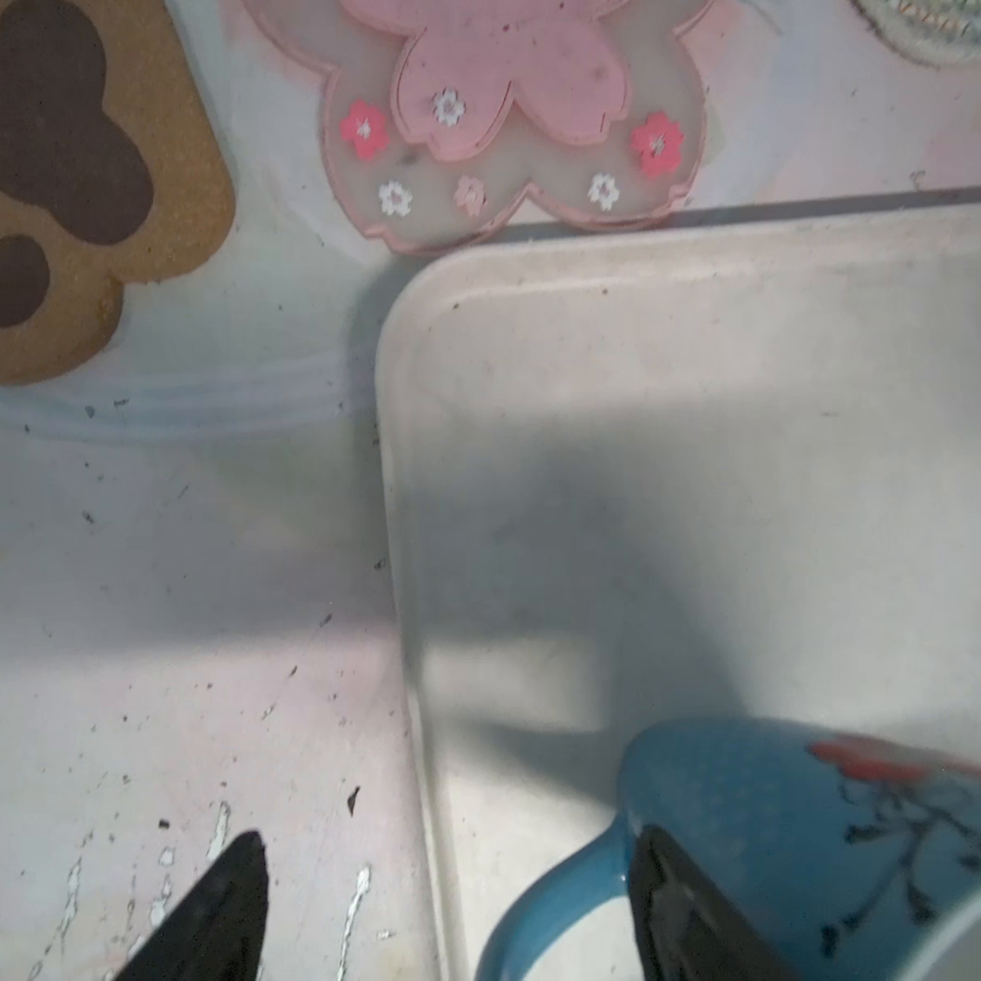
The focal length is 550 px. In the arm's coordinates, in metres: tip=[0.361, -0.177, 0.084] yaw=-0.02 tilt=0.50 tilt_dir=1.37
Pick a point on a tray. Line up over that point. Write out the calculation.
Tray: at (828, 468)
Going straight down, the gripper lands at: (418, 725)
Error right in the image: about 0.131 m
Error up in the image: about 0.073 m
Image right, in the arm's axes = (cos(yaw), sin(yaw)) = (cos(-0.02), sin(-0.02)) = (1.000, -0.020)
Image up, in the arm's axes = (-sin(yaw), cos(yaw)) = (0.020, 1.000)
Move = error right * image right + error up * image up = 0.131 * (1.000, -0.020) + 0.073 * (0.020, 1.000) = (0.132, 0.070) m
Target = tip + move = (0.361, -0.177) + (0.132, 0.070) = (0.493, -0.107) m
Distance to move = sqrt(0.132^2 + 0.070^2) = 0.149 m
Lined up already (within 0.02 m)? 0.149 >= 0.02, so no
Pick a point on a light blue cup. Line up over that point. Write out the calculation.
Light blue cup: at (899, 866)
Going straight down, the gripper lands at: (418, 725)
Error right in the image: about 0.069 m
Error up in the image: about 0.003 m
Image right, in the arm's axes = (cos(yaw), sin(yaw)) = (cos(-0.02), sin(-0.02)) = (1.000, -0.020)
Image up, in the arm's axes = (-sin(yaw), cos(yaw)) = (0.020, 1.000)
Move = error right * image right + error up * image up = 0.069 * (1.000, -0.020) + 0.003 * (0.020, 1.000) = (0.069, 0.002) m
Target = tip + move = (0.361, -0.177) + (0.069, 0.002) = (0.430, -0.175) m
Distance to move = sqrt(0.069^2 + 0.002^2) = 0.069 m
Lined up already (within 0.02 m)? 0.069 >= 0.02, so no
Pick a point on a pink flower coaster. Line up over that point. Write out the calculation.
Pink flower coaster: at (490, 104)
Going straight down, the gripper lands at: (418, 725)
Error right in the image: about 0.022 m
Error up in the image: about 0.173 m
Image right, in the arm's axes = (cos(yaw), sin(yaw)) = (cos(-0.02), sin(-0.02)) = (1.000, -0.020)
Image up, in the arm's axes = (-sin(yaw), cos(yaw)) = (0.020, 1.000)
Move = error right * image right + error up * image up = 0.022 * (1.000, -0.020) + 0.173 * (0.020, 1.000) = (0.025, 0.173) m
Target = tip + move = (0.361, -0.177) + (0.025, 0.173) = (0.386, -0.004) m
Distance to move = sqrt(0.025^2 + 0.173^2) = 0.175 m
Lined up already (within 0.02 m)? 0.175 >= 0.02, so no
